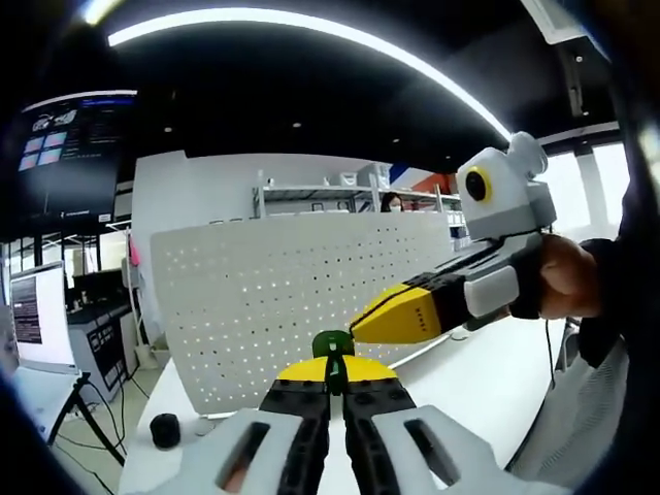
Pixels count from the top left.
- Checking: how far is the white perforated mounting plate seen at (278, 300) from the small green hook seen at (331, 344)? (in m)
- It comes to 0.267 m.
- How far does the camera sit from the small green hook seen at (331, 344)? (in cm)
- Around 11.7 cm.
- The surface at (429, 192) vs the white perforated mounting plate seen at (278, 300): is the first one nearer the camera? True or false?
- false
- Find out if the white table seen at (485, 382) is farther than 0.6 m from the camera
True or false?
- false
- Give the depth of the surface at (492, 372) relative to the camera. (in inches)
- 12.6 in.
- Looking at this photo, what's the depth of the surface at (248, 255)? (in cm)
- That's 34.7 cm.
